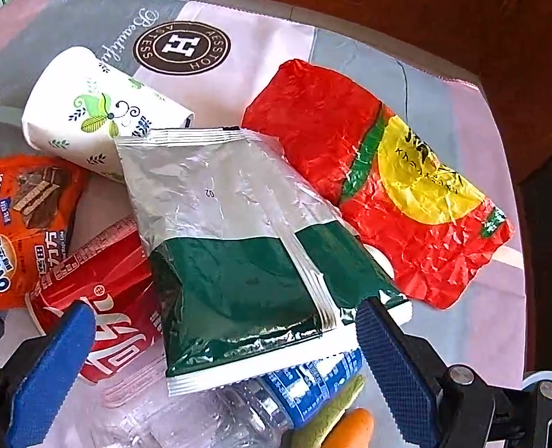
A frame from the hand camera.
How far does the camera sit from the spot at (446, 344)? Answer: About 0.205m
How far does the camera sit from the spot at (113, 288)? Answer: About 0.124m
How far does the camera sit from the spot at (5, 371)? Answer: About 0.062m
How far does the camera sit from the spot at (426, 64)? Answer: About 1.120m
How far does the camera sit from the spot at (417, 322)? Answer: About 0.208m
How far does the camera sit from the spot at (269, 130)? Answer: About 0.197m
